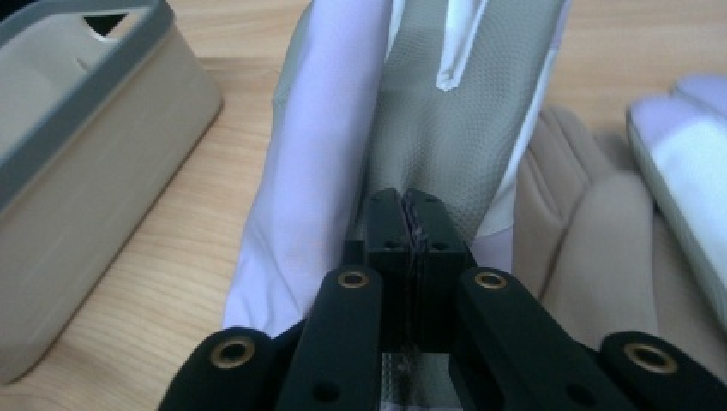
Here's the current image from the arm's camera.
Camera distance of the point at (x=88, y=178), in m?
Approx. 0.220 m.
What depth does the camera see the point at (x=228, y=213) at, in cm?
Approx. 24.2 cm.
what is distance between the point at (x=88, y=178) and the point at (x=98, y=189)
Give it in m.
Approx. 0.009 m.
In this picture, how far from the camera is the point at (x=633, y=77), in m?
Approx. 0.212 m.
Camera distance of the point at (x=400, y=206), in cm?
Approx. 10.7 cm.
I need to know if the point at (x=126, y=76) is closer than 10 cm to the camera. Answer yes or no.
No.
